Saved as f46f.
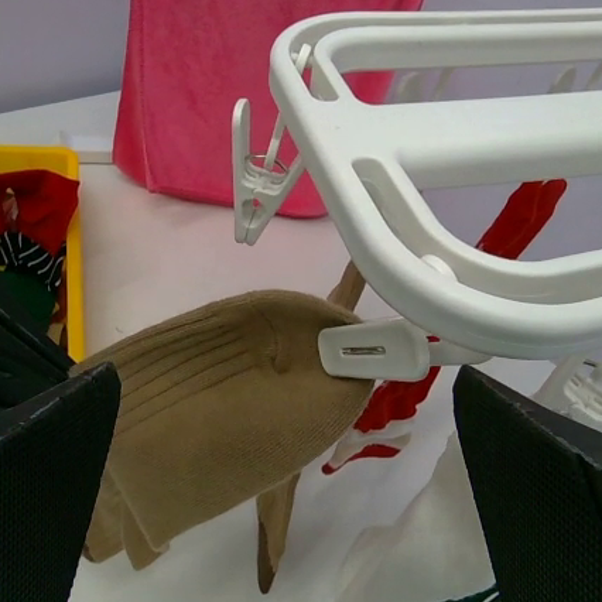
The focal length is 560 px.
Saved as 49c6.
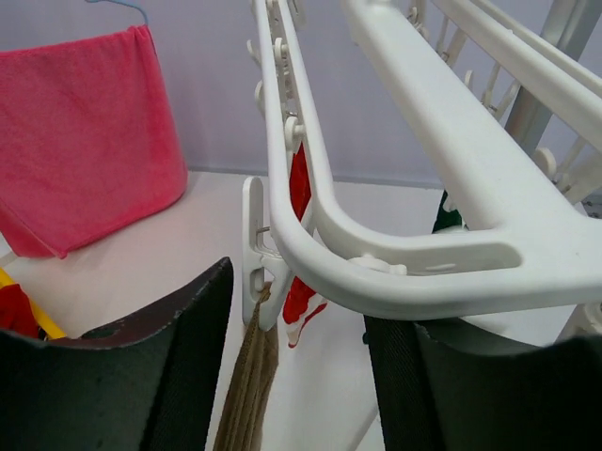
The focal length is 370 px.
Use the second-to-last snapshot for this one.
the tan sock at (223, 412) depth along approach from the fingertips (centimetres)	2.3
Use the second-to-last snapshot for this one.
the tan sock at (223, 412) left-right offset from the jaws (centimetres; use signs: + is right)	-2.4
